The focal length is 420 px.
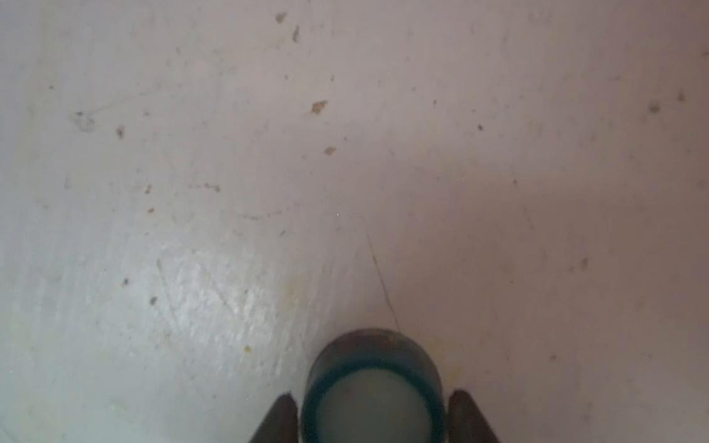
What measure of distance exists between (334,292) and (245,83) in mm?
50

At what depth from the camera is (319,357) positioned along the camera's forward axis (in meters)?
0.106

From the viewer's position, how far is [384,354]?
9.6 centimetres

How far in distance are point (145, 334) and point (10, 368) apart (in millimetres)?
36

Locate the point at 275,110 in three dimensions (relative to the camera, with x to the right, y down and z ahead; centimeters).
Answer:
(-1.8, -2.4, 9.5)

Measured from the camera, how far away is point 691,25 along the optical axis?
0.274 ft

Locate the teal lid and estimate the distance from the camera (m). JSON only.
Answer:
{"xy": [373, 426], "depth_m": 0.098}

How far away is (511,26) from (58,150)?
0.107 meters

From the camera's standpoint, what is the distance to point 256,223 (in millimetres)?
101

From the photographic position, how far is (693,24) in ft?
0.274

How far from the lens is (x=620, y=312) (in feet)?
0.323

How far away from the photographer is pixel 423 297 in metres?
0.102

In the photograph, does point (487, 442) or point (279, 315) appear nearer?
point (487, 442)

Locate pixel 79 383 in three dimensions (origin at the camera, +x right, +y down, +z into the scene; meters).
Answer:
(-0.068, 0.037, 0.114)

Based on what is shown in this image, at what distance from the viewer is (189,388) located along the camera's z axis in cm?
11.2

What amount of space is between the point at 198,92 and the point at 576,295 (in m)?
0.098
